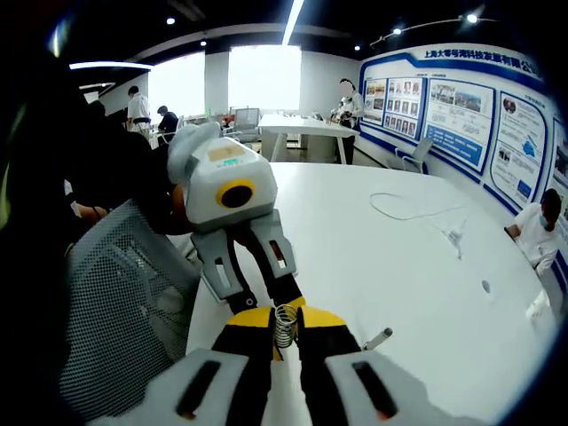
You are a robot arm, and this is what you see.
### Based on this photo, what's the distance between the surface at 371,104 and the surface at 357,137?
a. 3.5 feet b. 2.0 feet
a

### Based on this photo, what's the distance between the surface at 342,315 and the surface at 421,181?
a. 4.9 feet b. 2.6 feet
b

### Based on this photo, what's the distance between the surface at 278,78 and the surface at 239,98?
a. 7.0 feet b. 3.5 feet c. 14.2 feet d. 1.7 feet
b

